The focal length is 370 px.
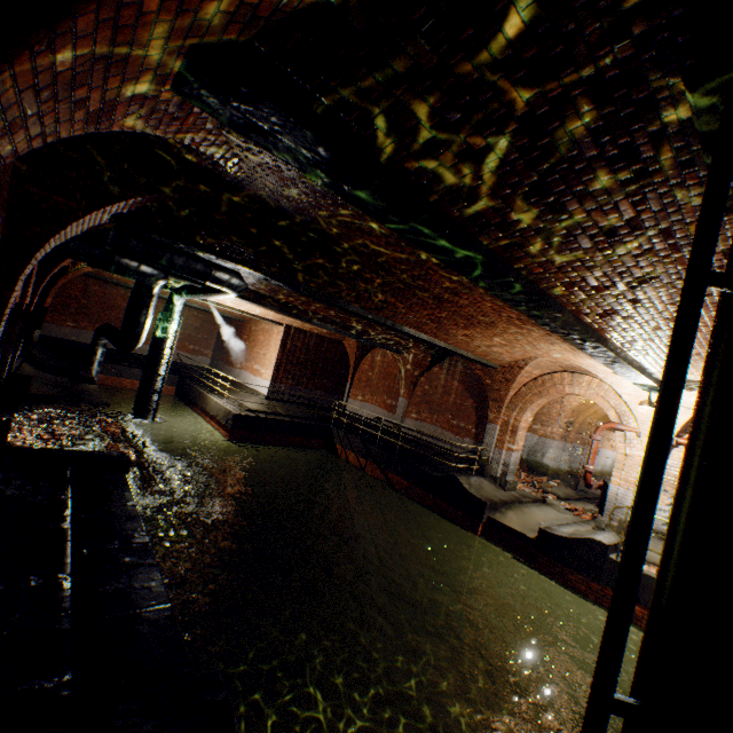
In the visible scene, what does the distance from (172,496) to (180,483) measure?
3.52 feet

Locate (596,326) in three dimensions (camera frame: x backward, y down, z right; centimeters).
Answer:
(-579, -62, 363)

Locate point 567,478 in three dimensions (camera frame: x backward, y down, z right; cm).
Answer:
(-1789, 545, 981)

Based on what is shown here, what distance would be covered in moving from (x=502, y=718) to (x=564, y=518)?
234 inches

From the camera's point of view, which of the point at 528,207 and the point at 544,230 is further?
the point at 544,230

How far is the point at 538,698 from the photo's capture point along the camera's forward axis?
9492 mm

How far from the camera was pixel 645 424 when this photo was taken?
10.5 meters

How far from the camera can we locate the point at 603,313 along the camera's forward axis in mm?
5250

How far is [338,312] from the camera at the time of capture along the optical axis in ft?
41.8

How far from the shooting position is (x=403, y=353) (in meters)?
17.3

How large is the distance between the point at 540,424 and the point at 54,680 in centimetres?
1887

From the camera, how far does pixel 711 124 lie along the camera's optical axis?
2.08 metres

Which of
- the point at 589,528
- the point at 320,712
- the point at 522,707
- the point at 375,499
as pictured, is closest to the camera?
the point at 320,712

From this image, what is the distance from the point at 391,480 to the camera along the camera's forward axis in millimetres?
14820

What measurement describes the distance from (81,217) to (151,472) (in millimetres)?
17521

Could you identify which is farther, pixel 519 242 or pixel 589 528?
pixel 589 528

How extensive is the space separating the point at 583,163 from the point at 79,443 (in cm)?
1085

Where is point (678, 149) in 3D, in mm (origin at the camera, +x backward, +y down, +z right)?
(-2424, -1435, 2064)

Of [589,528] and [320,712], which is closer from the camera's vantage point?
[320,712]

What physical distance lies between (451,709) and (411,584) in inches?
149

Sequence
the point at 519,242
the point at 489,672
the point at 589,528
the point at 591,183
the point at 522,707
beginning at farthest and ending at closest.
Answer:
1. the point at 589,528
2. the point at 489,672
3. the point at 522,707
4. the point at 519,242
5. the point at 591,183

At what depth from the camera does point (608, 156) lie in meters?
2.57

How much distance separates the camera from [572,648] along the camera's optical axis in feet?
30.1
